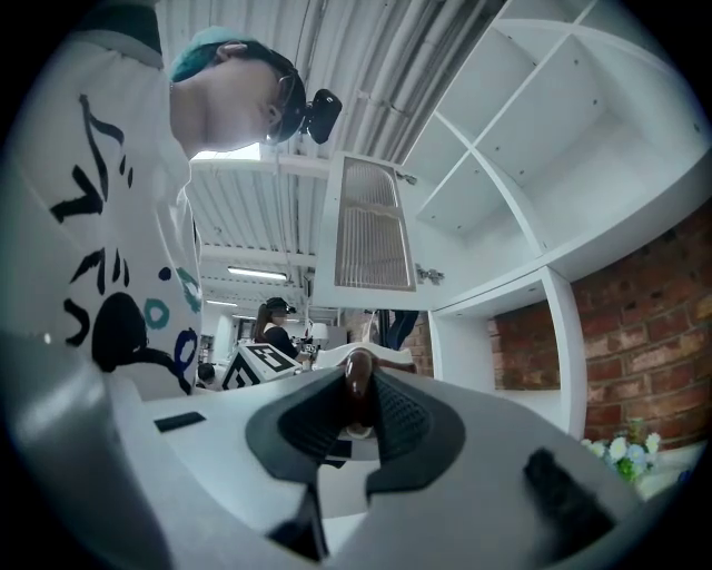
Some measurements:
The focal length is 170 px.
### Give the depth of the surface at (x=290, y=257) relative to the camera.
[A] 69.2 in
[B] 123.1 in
[B] 123.1 in

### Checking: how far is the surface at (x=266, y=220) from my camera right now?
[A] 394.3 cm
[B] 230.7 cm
[B] 230.7 cm

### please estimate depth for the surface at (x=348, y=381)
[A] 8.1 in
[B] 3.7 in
[B] 3.7 in

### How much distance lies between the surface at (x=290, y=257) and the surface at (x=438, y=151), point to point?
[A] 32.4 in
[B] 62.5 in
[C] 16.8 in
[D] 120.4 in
[D] 120.4 in

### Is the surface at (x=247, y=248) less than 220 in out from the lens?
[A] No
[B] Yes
[B] Yes

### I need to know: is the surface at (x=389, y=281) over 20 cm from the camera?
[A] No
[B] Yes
[B] Yes

